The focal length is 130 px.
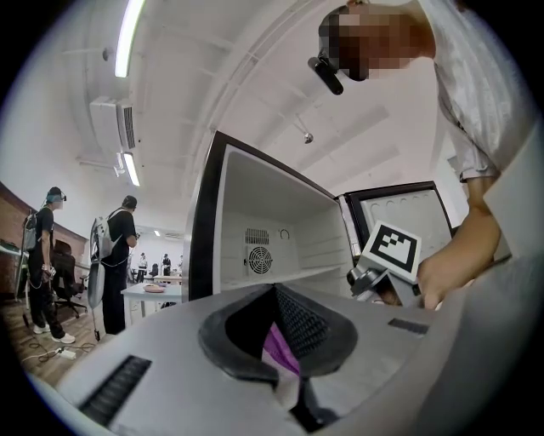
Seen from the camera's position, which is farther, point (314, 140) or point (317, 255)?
point (314, 140)

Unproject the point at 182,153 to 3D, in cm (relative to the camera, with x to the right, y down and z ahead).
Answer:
(-222.6, -156.7, 258.1)

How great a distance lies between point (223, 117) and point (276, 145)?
4.456ft

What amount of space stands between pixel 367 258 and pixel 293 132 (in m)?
3.13

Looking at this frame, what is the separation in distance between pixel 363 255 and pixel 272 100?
9.222ft

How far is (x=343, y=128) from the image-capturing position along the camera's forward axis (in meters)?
2.40

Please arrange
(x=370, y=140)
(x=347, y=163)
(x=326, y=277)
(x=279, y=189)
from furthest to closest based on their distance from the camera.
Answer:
(x=347, y=163), (x=370, y=140), (x=326, y=277), (x=279, y=189)

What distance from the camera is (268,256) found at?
1.321ft

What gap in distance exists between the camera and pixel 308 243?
466 mm

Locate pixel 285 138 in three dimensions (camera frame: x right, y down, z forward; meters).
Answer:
(0.283, -1.829, 2.687)

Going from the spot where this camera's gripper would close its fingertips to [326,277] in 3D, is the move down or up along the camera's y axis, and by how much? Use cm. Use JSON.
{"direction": "down", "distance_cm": 14.1}

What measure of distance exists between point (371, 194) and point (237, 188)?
0.41 m

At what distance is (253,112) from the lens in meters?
2.07

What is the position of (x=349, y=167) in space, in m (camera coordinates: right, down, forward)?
(2.362, -1.541, 3.459)

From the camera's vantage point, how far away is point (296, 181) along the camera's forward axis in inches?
10.83

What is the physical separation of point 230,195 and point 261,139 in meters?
2.95

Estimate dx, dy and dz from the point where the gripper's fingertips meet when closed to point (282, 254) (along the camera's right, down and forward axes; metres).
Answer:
(0.027, 0.080, 0.345)

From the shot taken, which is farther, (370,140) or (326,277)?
(370,140)

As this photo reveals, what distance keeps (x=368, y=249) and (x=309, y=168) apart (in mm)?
3865

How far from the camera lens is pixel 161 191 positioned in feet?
12.02

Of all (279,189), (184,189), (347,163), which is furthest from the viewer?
(184,189)

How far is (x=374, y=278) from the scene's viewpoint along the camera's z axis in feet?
0.38

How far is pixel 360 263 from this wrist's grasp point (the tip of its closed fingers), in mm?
105

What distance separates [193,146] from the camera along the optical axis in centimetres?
247.9

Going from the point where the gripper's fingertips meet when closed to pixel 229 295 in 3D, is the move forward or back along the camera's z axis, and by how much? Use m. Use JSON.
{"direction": "back", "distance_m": 0.028}

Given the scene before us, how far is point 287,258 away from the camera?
462 millimetres

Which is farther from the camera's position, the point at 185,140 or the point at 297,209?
the point at 185,140
